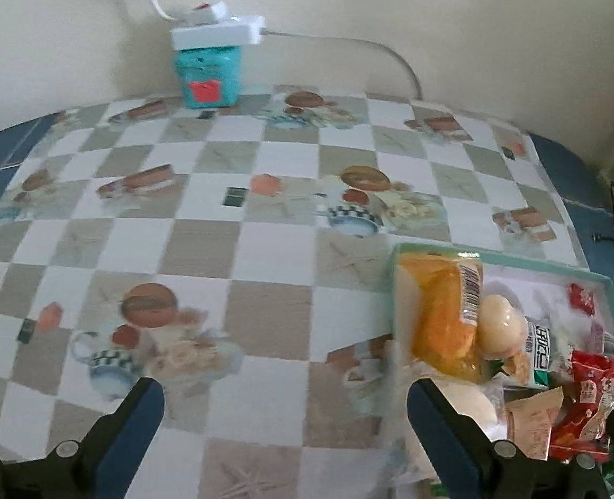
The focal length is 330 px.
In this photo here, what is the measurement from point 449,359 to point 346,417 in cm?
8.0

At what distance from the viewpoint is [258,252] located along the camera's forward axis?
273 mm

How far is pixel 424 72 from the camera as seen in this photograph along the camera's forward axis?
42.4cm

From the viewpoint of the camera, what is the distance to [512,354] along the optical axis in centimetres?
19.9

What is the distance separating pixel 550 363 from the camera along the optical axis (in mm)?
196

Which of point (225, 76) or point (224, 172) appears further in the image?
point (225, 76)

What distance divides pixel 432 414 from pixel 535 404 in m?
0.162

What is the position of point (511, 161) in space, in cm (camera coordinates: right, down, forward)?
(29.6, -13.6, 39.3)

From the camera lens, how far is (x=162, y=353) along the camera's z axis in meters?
0.216

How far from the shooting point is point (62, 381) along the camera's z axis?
0.191m

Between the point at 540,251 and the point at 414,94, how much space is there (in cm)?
30.3

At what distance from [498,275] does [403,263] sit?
11.5 centimetres

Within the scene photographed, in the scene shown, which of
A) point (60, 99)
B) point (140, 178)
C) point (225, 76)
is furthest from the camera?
point (60, 99)

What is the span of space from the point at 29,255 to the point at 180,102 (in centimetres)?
29.9

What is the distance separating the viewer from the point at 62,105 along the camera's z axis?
16.87 inches

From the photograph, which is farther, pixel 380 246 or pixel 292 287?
pixel 380 246

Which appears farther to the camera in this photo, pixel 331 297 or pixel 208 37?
pixel 208 37

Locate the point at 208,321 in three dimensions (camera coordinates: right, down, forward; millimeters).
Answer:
(-75, 54, 234)

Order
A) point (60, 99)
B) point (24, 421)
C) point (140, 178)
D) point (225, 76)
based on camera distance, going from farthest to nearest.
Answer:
point (60, 99), point (225, 76), point (140, 178), point (24, 421)

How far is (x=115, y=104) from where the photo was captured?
16.72 inches

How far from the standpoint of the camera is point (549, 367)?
0.634 feet

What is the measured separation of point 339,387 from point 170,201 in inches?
9.20

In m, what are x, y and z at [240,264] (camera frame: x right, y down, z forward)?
(-0.055, 0.012, 0.265)
